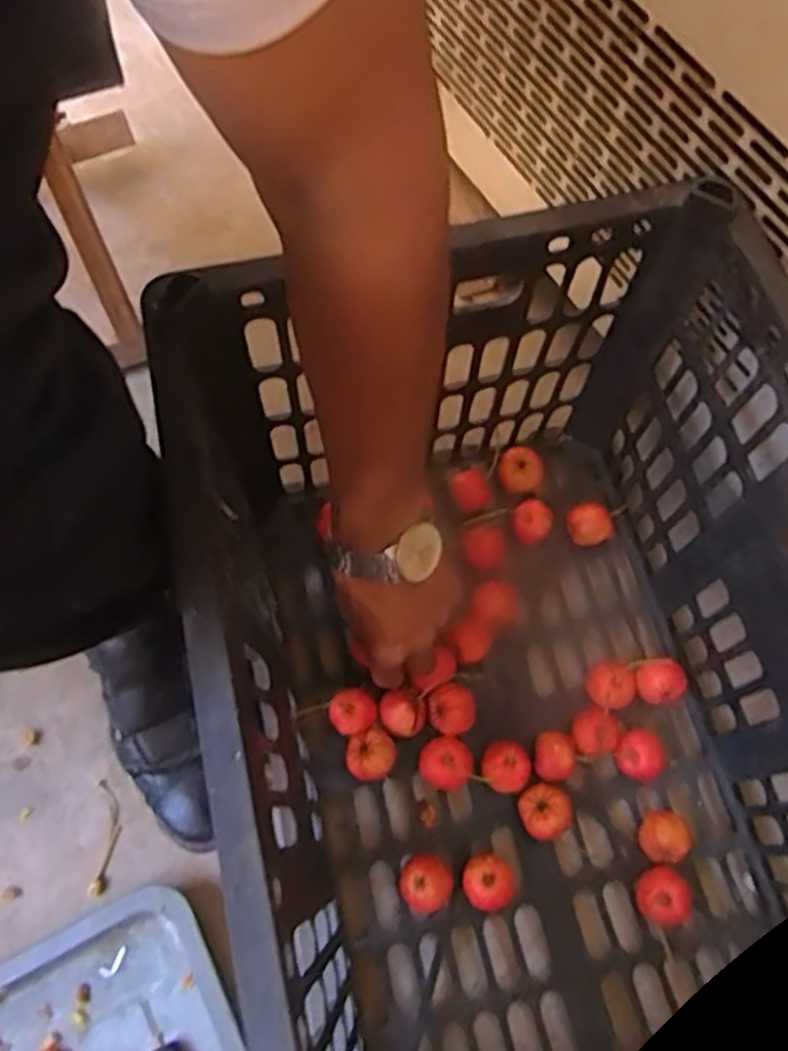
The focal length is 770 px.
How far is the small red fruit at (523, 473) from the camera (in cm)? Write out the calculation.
Opposite edges: (520, 445), (520, 496)
Actual size ≈ 4.0 cm
Apparent size = 496 - 445 = 51 px
Depth = focal length · actual size / apparent size = 770 · 4.0 / 51 = 60.4 cm
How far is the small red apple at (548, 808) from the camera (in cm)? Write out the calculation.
Opposite edges: (544, 783), (544, 841)
Actual size ≈ 4.0 cm
Apparent size = 841 - 783 = 58 px
Depth = focal length · actual size / apparent size = 770 · 4.0 / 58 = 53.1 cm
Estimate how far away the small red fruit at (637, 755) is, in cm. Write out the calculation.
Opposite edges: (641, 728), (641, 782)
Actual size ≈ 3.9 cm
Apparent size = 782 - 728 = 54 px
Depth = focal length · actual size / apparent size = 770 · 3.9 / 54 = 55.6 cm
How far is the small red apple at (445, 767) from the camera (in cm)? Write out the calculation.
Opposite edges: (445, 736), (445, 792)
Actual size ≈ 4.0 cm
Apparent size = 792 - 736 = 56 px
Depth = focal length · actual size / apparent size = 770 · 4.0 / 56 = 55.0 cm
